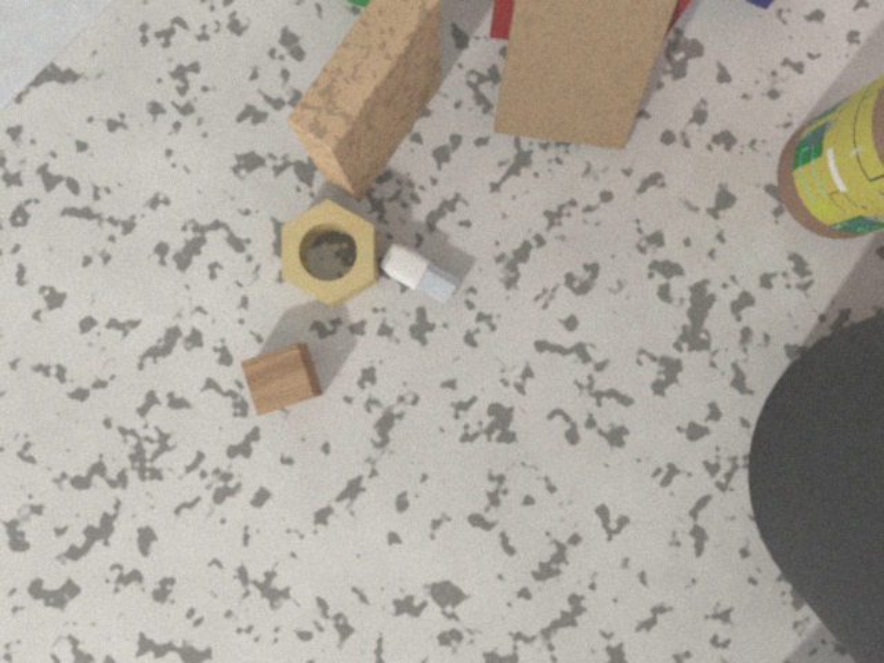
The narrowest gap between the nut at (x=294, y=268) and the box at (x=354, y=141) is 0.3 inches.
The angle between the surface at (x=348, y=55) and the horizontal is 0°.
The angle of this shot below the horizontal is 88°.
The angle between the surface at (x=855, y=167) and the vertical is 0°.
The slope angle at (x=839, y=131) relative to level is 90°.
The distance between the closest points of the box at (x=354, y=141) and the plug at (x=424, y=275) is 1.0 inches.
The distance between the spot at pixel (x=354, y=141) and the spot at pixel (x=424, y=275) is 2.9 inches.
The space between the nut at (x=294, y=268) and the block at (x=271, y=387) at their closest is 0.8 inches.
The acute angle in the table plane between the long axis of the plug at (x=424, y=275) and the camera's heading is 60°.
